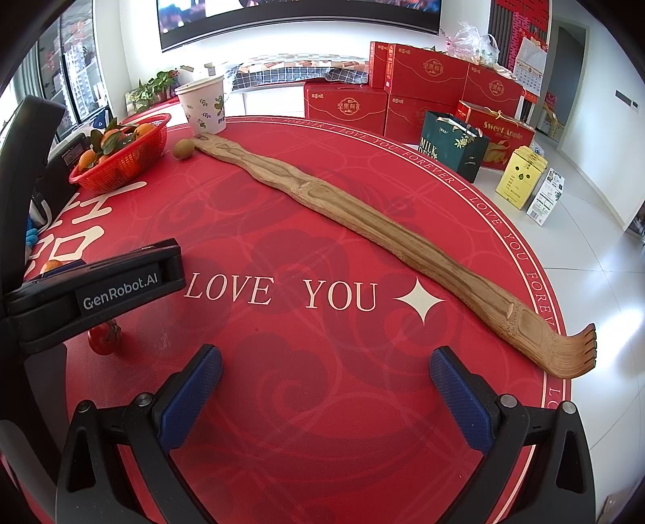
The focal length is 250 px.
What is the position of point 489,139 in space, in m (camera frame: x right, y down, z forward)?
(0.712, -0.591, 0.781)

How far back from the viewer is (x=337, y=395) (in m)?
0.104

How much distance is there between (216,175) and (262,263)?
0.131m

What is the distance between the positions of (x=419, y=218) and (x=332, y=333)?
11.1 cm

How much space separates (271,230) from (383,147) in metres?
0.172

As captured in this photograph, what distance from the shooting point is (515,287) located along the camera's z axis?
13.6cm

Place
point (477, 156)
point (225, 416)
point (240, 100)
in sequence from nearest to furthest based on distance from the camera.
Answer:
point (225, 416) → point (477, 156) → point (240, 100)

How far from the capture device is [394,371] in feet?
0.360

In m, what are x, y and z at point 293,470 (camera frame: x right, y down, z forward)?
(-0.014, 0.084, 0.082)

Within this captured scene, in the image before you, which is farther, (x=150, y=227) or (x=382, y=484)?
(x=150, y=227)

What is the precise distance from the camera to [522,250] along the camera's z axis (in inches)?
6.20

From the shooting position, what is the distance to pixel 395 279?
0.462 ft

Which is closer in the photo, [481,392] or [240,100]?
[481,392]

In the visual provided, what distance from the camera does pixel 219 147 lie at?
0.772ft

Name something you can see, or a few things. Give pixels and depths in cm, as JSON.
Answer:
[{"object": "paper cup", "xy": [203, 105], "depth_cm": 24.0}, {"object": "wooden back scratcher", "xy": [363, 229], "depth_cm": 15.6}]

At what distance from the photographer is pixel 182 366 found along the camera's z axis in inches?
4.27

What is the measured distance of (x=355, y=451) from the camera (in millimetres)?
88

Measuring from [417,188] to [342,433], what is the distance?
0.632ft
